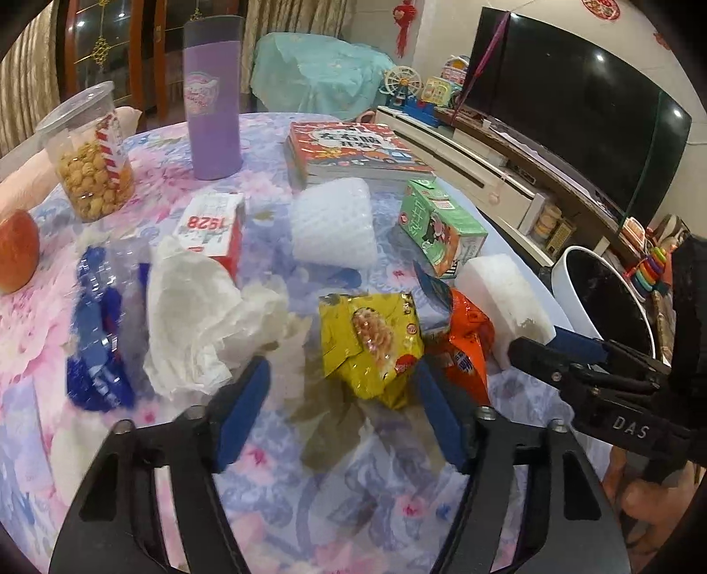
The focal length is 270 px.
distance camera the green carton at [438, 225]
Report lengths in cm. Answer in JSON. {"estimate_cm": 20.2}
What is the distance between the yellow snack bag at [371, 345] and the red-and-white box at [212, 225], measured point to point in cm? Answer in JSON. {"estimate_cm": 13.8}
camera to the orange wrapper at [469, 345] distance pls
Report lengths in cm. Answer in JSON. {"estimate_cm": 11.4}
